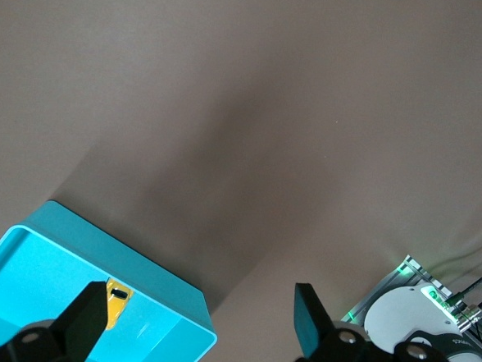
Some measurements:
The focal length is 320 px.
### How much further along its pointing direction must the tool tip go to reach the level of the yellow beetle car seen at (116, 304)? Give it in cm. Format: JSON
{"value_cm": 30.8}

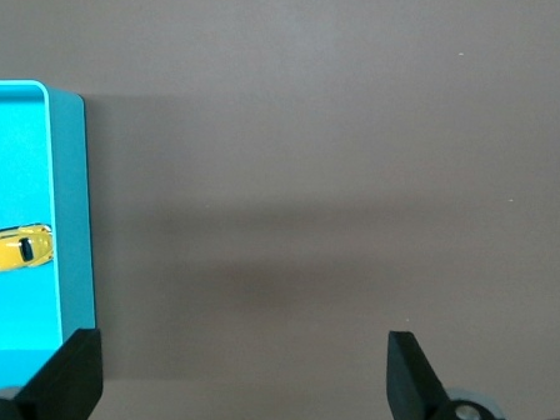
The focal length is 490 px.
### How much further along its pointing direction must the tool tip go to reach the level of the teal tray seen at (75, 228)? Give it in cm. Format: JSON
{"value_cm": 32.8}

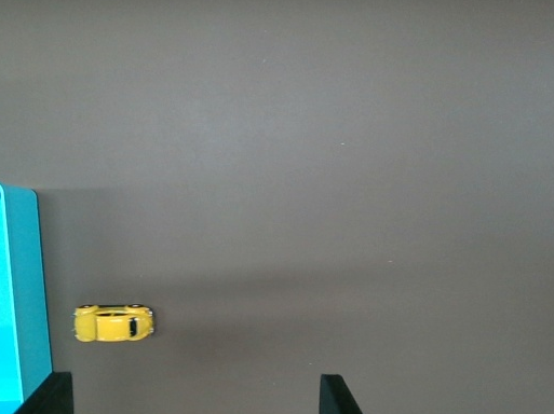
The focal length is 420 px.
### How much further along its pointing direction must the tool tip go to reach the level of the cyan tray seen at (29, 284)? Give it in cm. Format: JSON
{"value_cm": 35.1}

